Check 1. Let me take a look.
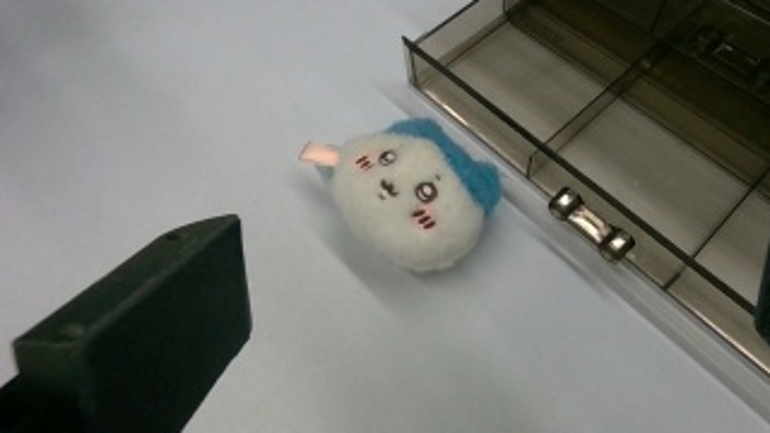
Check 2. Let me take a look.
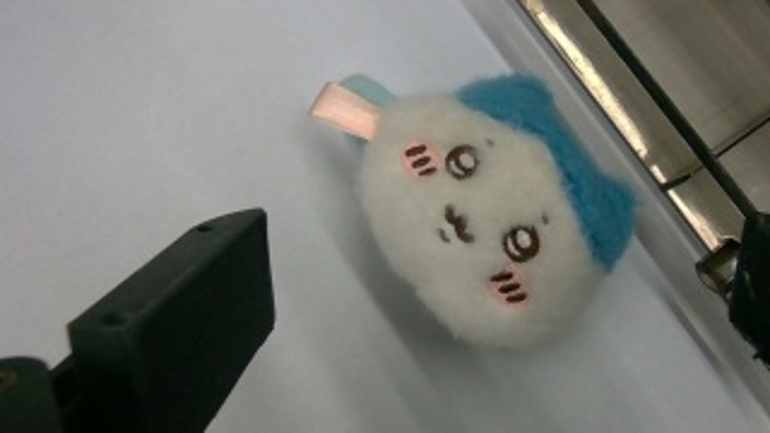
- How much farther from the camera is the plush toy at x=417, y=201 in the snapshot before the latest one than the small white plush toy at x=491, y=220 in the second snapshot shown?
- 0.078 meters
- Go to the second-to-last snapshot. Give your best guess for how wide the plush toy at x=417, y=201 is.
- 0.065 meters
